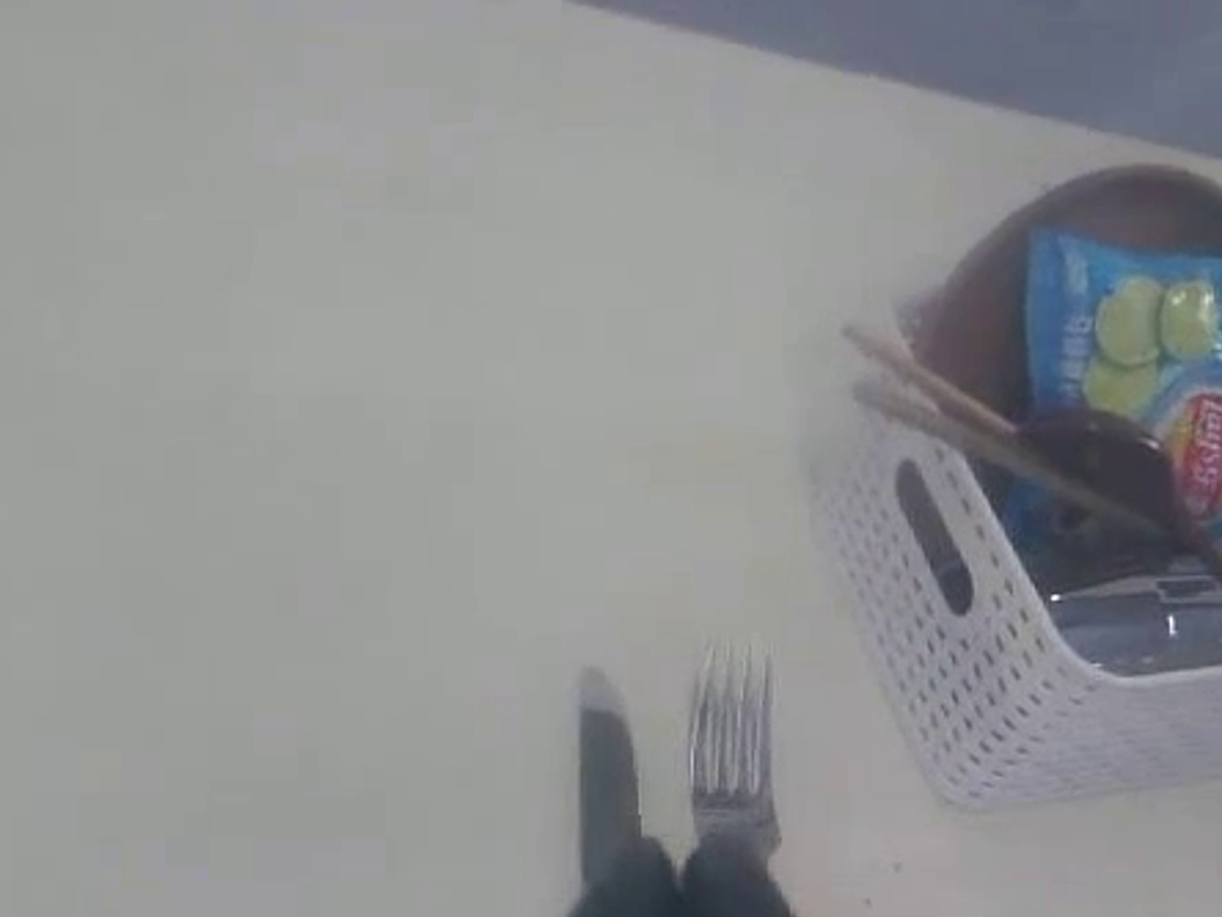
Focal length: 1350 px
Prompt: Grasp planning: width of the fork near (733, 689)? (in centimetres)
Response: About 2.6 cm across.

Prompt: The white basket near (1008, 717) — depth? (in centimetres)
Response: I'd say 37.3 cm.

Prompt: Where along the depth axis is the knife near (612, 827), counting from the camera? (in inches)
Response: I'd estimate 15.2 in.

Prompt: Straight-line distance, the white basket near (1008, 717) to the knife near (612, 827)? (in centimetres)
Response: About 11.5 cm, straight-line.

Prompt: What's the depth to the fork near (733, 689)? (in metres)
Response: Roughly 0.430 m from the viewpoint.

